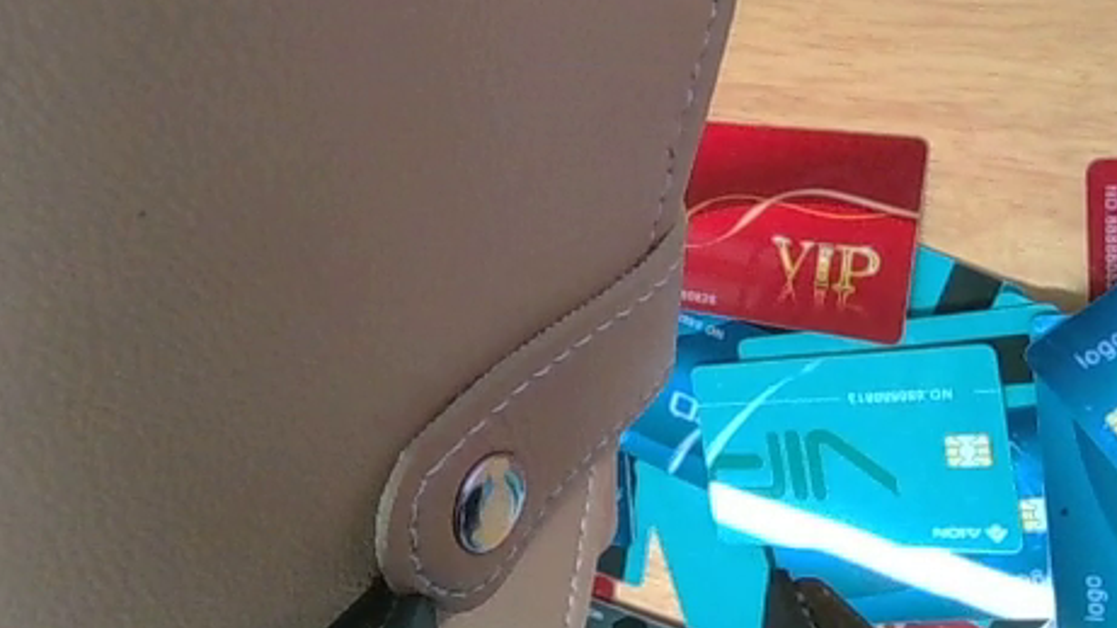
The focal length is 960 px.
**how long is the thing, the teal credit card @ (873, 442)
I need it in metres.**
0.084

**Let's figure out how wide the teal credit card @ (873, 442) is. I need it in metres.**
0.050

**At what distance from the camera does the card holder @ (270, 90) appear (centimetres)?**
6.5

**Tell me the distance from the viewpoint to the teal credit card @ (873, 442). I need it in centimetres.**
25.5

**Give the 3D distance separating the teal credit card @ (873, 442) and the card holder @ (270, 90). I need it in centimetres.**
22.0

